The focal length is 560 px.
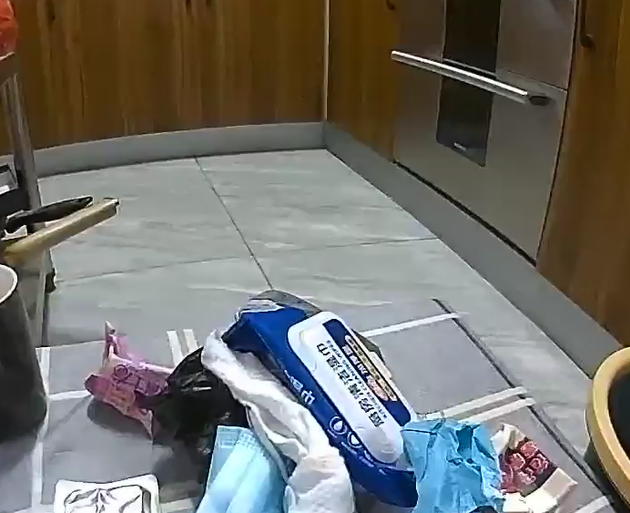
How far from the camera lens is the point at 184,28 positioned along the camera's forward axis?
157.4cm

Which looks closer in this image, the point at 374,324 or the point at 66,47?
the point at 374,324

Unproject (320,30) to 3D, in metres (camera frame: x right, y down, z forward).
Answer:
(0.039, -0.738, 1.722)

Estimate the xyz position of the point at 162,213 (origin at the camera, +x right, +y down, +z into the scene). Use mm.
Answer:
(-369, -111, 1339)

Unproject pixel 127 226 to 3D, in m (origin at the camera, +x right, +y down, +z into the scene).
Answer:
(-0.438, -0.080, 1.269)

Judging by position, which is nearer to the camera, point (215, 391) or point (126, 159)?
point (215, 391)

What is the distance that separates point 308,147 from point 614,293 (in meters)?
1.277

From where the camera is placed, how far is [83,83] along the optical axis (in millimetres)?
1537

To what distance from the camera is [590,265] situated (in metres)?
0.826

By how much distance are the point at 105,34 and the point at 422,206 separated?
1.029 meters

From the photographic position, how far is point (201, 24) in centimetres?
158.4

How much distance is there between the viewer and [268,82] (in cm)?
174.2

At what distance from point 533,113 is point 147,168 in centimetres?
117.2

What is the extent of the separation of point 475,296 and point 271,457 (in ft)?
2.812

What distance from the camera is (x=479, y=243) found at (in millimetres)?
1141

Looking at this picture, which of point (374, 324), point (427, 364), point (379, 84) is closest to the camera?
point (427, 364)

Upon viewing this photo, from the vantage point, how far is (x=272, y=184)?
5.091ft

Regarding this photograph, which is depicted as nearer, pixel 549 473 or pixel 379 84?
pixel 549 473

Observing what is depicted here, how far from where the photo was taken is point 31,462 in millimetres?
331

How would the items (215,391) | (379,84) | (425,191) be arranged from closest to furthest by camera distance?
(215,391) < (425,191) < (379,84)

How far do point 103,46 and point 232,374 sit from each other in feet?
4.985

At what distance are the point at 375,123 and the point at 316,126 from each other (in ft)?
1.258

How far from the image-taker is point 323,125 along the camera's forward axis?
1.871m
